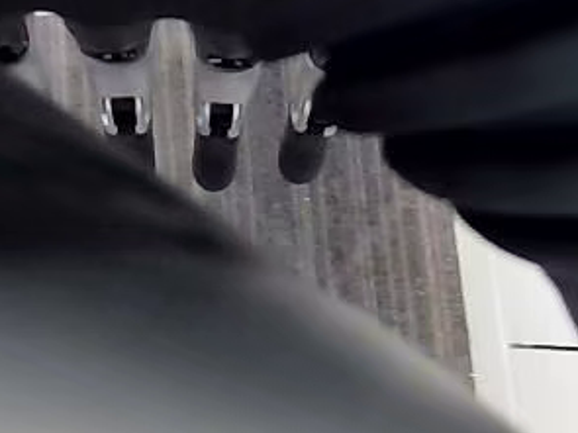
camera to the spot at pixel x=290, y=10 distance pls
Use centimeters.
about 5.7 centimetres
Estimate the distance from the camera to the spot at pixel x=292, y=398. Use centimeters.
about 6.4 centimetres
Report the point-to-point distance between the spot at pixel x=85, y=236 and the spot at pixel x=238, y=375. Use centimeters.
about 2.3 centimetres
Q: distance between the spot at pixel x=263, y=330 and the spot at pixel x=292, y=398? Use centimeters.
about 0.8 centimetres
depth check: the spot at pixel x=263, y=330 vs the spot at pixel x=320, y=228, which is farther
the spot at pixel x=320, y=228
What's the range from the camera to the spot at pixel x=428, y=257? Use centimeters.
about 63.4 centimetres
